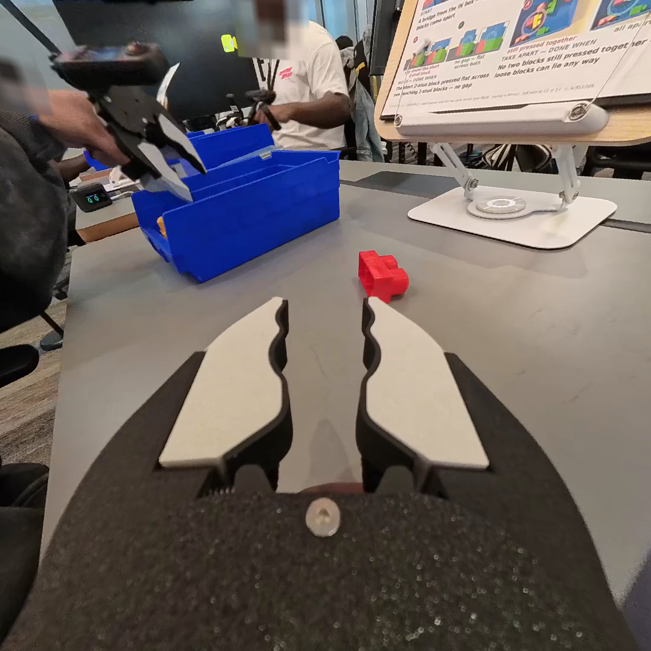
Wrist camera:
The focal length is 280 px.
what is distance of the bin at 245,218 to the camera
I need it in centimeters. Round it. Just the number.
39

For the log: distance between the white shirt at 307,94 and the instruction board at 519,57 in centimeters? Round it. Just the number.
118

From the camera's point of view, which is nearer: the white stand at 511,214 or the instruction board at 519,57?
instruction board

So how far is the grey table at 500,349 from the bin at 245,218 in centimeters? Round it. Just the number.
34

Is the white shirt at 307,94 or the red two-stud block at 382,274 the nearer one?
red two-stud block

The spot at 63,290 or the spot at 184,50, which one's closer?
spot at 63,290

